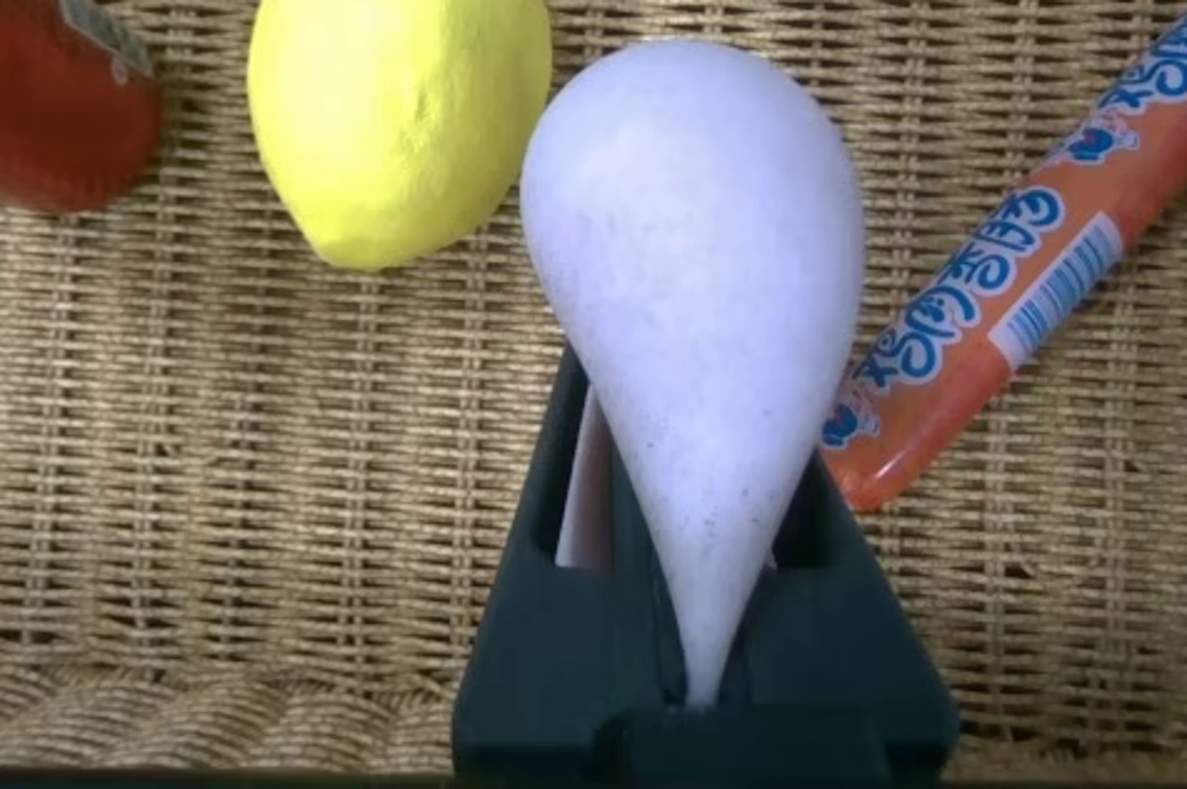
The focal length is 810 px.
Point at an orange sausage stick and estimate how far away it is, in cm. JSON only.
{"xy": [1078, 240], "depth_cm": 18.6}
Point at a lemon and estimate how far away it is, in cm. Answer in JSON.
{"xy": [401, 78], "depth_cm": 16.3}
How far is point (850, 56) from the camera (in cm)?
22.1
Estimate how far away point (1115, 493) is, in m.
0.213
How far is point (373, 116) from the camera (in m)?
0.164
